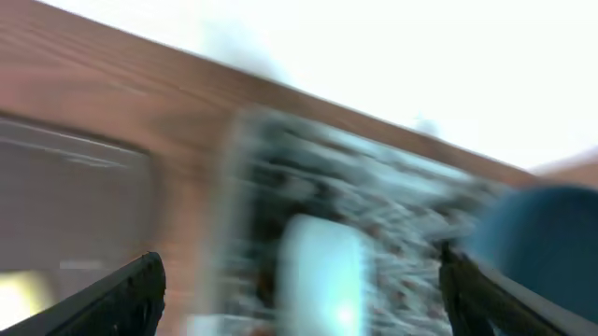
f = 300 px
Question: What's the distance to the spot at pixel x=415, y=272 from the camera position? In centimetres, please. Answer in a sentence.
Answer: The scene depth at the spot at pixel x=415, y=272 is 37.3 centimetres.

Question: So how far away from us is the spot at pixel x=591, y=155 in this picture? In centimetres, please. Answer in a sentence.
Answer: The range from the camera to the spot at pixel x=591, y=155 is 52.4 centimetres.

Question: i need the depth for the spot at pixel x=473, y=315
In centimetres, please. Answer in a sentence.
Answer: Along the camera's viewing axis, the spot at pixel x=473, y=315 is 8.1 centimetres out.

